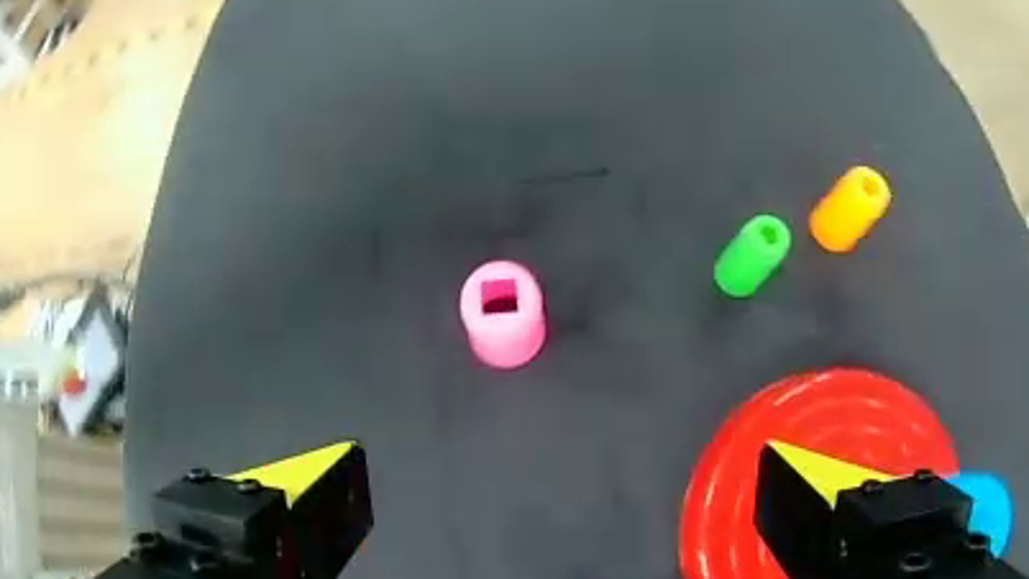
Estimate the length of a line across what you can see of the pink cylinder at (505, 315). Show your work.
True size ≈ 3.7 cm
Endpoints: (462, 315), (543, 315)
Apparent size = 543 - 462 = 81 px
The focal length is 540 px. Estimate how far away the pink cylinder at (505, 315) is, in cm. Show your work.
Distance = focal length · true size / apparent size = 540 · 3.7 / 81 = 24.7 cm
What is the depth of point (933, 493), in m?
0.070
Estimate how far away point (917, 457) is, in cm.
24.2
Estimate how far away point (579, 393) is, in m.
0.276
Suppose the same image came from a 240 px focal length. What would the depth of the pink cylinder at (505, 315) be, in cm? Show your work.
Distance = focal length · true size / apparent size = 240 · 3.7 / 81 = 11.0 cm
